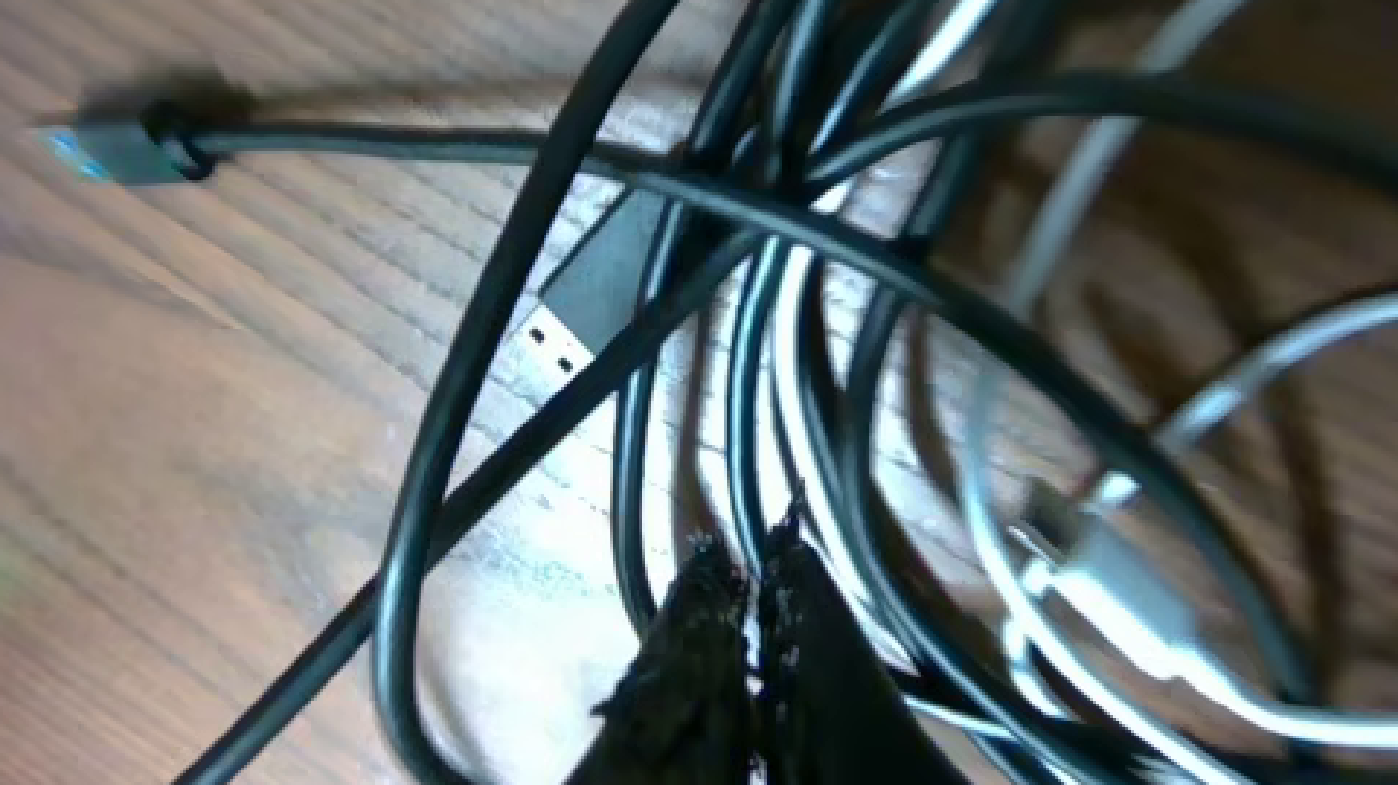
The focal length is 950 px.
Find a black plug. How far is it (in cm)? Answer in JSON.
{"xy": [120, 143], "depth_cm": 15.0}
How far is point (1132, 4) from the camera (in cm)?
10.8
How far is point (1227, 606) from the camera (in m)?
0.125
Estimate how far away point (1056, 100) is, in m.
0.098
